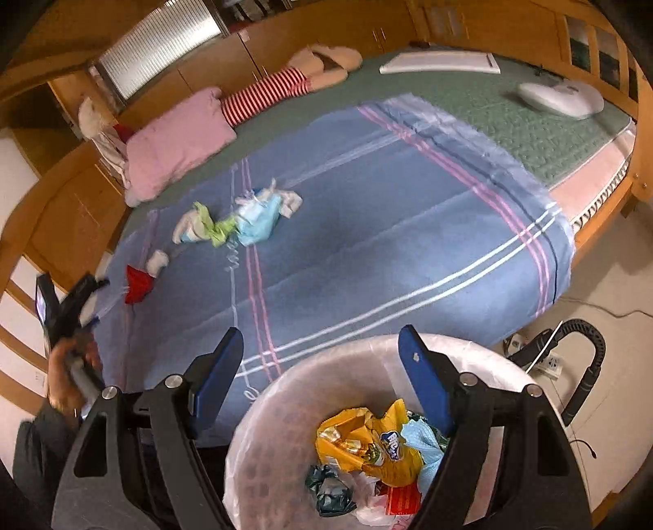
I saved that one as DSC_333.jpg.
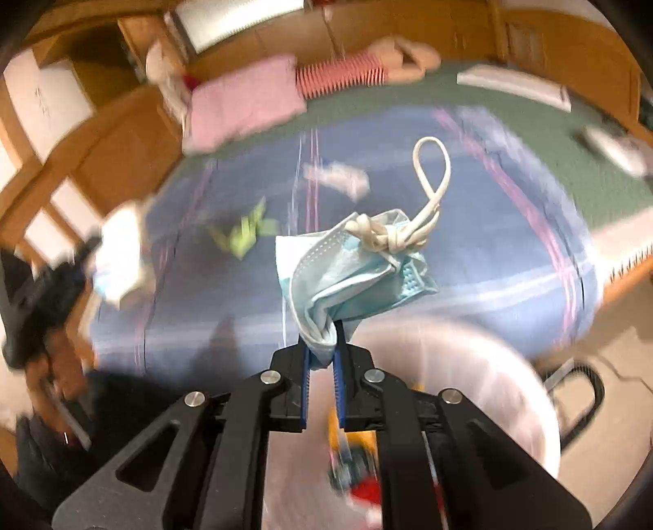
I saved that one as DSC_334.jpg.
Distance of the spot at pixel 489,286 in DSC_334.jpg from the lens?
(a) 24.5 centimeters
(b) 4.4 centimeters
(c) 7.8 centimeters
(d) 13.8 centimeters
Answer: a
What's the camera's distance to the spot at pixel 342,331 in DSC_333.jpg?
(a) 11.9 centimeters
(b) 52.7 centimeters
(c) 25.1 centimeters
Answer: c
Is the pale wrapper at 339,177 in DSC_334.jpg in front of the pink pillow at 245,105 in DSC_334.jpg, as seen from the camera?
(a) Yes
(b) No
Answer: a
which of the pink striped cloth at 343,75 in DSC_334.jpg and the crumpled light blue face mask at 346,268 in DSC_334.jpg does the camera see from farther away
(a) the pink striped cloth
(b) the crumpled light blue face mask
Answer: a
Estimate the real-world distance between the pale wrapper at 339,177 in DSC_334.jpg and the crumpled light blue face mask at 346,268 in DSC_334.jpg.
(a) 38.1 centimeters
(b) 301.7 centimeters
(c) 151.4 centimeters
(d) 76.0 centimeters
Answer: a
